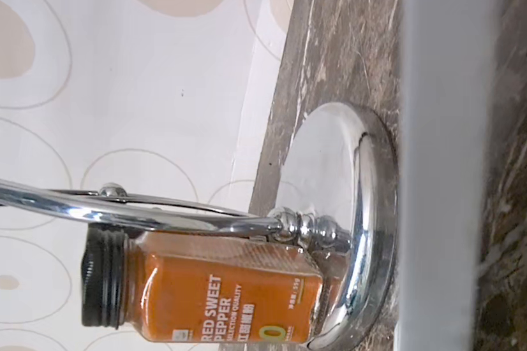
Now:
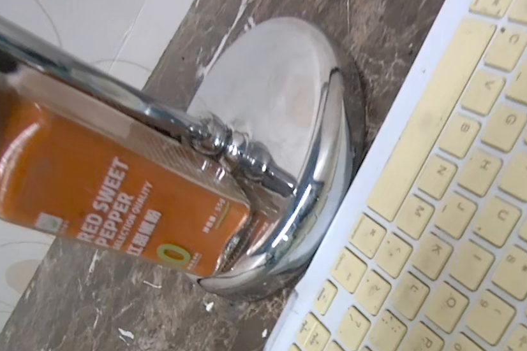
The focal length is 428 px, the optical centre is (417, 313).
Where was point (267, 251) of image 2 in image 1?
[345, 303]
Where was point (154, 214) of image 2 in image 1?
[249, 307]
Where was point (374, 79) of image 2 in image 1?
[394, 128]
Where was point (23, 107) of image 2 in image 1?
[146, 260]
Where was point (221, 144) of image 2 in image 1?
[295, 228]
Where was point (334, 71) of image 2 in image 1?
[363, 135]
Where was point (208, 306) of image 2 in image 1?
out of view
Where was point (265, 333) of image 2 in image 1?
out of view
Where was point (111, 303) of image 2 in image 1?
out of view
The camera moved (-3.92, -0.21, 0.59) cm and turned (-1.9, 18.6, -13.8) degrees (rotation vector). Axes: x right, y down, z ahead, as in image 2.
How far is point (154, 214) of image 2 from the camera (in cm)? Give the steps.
Match in image 1: (249, 307)
Lens distortion: small, but non-square pixels can throw off triangulation
Depth by eye ≈ 17.2 cm
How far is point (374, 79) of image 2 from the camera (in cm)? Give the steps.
Match in image 1: (394, 128)
Lens distortion: small, but non-square pixels can throw off triangulation
Depth by eye ≈ 20.8 cm
